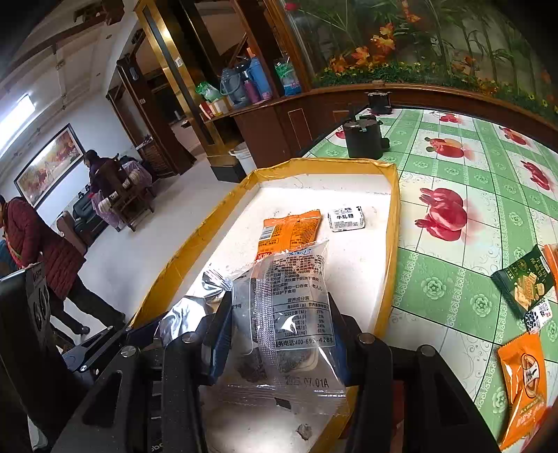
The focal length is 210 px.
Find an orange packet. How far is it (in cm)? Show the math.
Location: (291, 231)
Edges: (259, 240), (319, 221)
Size in the image = √((319 − 259)² + (240 − 221)²) = 63 px
Actual size ≈ 6.4 cm
Distance from the camera = focal length × actual size ÷ size in the image = 210 × 6.4 ÷ 63 = 21.3 cm
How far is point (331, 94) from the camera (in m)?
1.048
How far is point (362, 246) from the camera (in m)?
0.184
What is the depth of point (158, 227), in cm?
219.9
